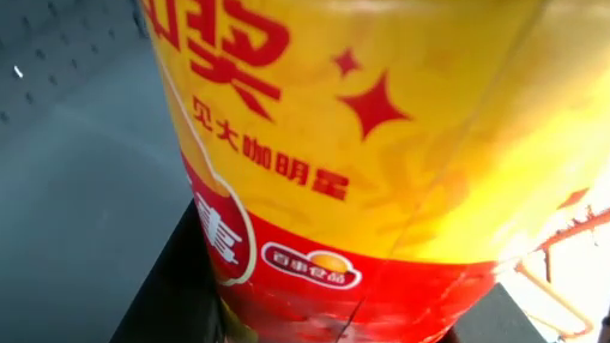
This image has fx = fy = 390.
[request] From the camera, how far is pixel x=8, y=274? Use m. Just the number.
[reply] 0.221
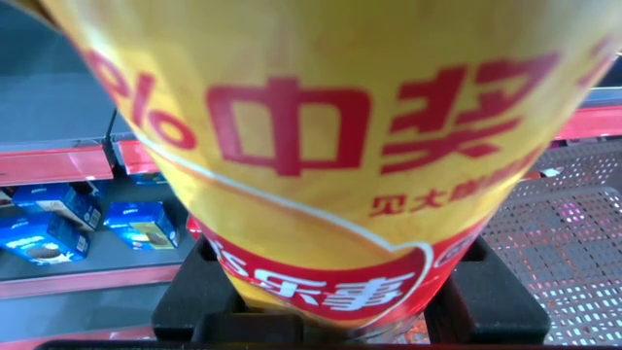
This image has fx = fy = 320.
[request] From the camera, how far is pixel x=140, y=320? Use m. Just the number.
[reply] 0.708
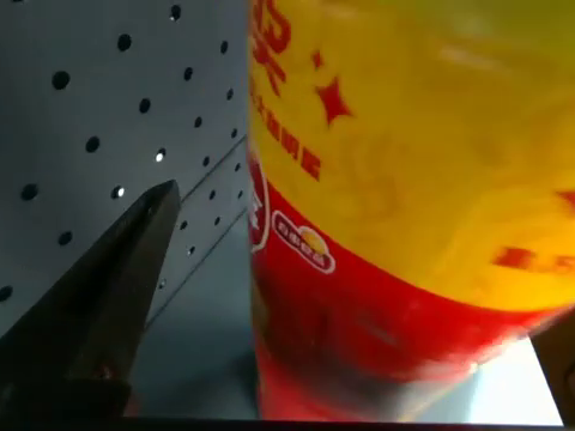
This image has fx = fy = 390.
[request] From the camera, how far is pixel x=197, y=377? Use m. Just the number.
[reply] 0.197
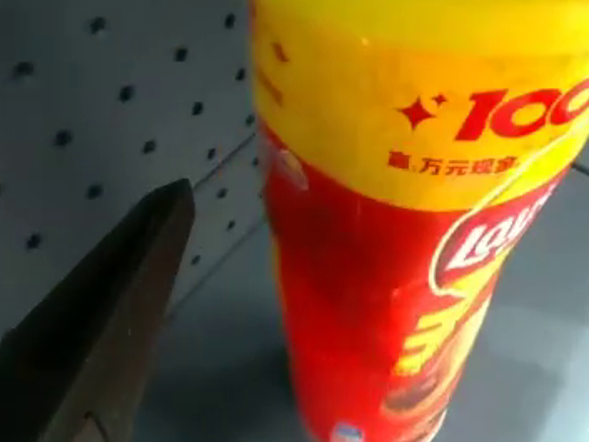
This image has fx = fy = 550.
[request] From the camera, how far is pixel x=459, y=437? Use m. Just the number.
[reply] 0.219
